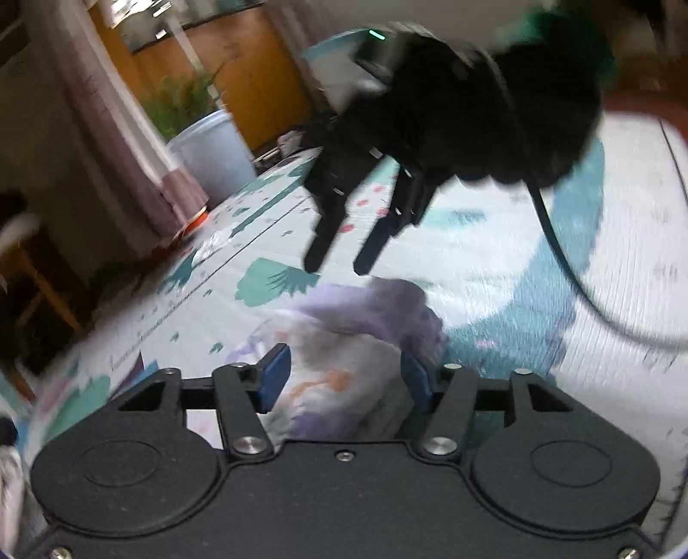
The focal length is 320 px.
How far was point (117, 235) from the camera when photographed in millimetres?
845

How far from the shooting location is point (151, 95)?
3.686 ft

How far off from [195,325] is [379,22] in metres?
1.641

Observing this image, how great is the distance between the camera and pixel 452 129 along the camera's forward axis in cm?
15.0

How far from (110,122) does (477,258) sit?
2.720 ft

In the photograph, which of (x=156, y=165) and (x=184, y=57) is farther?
(x=184, y=57)

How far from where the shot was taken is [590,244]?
0.248m

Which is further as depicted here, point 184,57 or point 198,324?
point 184,57

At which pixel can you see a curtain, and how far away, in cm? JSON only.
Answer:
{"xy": [128, 142], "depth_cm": 59.2}

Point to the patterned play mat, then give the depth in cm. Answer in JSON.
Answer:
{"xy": [494, 267], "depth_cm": 29.3}

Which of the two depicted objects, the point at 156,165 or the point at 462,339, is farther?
the point at 156,165

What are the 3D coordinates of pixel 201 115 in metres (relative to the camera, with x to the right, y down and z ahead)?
(-0.654, -0.729, 1.203)

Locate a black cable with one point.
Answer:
(559, 257)

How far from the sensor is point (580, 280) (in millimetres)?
226

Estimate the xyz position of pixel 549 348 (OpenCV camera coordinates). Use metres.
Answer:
(0.149, 0.052, 0.199)

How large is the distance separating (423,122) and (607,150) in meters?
0.436

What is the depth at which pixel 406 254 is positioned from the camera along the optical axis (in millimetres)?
378

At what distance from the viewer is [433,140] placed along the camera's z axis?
16.0 cm

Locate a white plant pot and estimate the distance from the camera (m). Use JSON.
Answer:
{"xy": [211, 150], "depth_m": 1.146}

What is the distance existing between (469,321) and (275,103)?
1745mm

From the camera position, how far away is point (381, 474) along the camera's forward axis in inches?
2.13
